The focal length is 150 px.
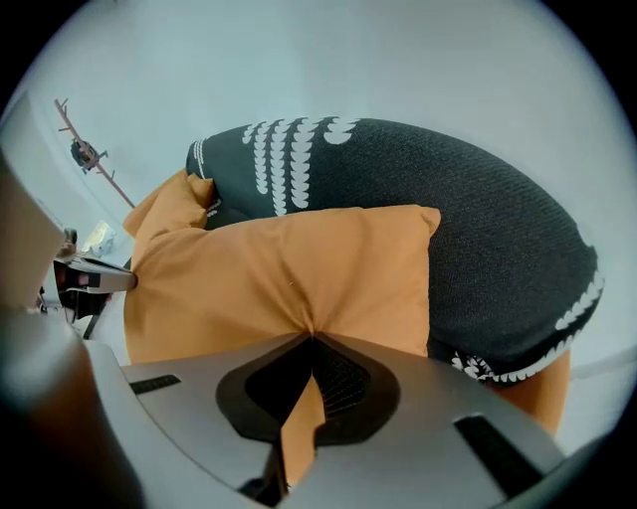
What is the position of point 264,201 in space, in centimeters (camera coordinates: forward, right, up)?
(38.9, -15.0, 15.3)

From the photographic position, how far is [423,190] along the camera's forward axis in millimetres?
165

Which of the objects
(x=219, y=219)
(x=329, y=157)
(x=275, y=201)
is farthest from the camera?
(x=219, y=219)

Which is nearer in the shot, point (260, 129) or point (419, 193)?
point (419, 193)

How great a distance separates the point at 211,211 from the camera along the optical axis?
0.566 metres

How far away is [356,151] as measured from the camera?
0.629ft

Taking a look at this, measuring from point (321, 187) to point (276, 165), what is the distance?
0.129 metres

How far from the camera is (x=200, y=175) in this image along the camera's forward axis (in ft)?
2.038

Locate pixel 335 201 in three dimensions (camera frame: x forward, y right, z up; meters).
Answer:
(0.254, 0.031, 0.097)

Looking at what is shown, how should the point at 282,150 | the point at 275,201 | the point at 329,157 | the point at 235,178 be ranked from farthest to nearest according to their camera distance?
the point at 235,178
the point at 275,201
the point at 282,150
the point at 329,157

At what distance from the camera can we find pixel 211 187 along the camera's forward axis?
56.6 centimetres

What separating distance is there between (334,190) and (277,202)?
0.174 meters

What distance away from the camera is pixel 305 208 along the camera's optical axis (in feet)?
1.013

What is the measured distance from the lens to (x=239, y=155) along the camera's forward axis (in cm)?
35.1

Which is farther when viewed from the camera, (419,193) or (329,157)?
(329,157)

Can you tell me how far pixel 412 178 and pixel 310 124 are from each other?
192 millimetres

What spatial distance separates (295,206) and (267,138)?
167 millimetres

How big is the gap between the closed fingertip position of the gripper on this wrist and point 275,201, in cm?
33.3

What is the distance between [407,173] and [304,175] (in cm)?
18.1

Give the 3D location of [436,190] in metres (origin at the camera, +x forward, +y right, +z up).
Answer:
(0.155, 0.152, 0.086)

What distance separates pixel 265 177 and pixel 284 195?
7.5 centimetres

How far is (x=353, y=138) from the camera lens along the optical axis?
0.185 m

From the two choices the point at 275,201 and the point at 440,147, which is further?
the point at 275,201

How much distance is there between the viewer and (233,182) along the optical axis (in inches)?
17.50

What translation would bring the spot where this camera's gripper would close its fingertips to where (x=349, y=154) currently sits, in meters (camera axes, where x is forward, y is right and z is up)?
(0.092, 0.054, 0.207)

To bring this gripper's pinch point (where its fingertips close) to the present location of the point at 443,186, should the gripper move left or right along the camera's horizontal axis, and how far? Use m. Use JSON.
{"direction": "right", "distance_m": 0.166}
